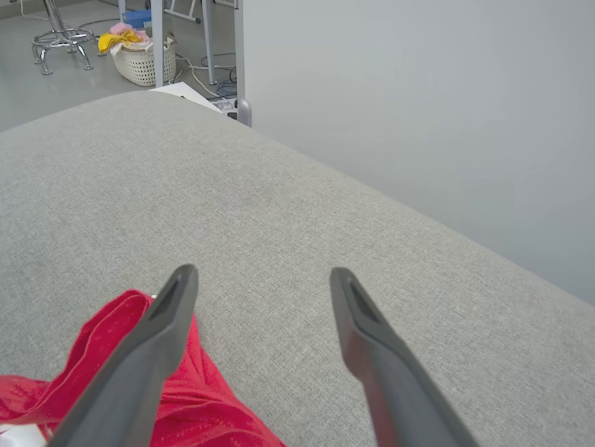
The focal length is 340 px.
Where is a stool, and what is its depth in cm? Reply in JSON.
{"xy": [65, 36], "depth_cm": 167.5}
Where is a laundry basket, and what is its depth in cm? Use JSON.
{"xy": [135, 60], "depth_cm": 139.4}
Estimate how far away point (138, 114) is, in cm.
49.6
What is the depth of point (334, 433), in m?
0.197
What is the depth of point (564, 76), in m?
0.355
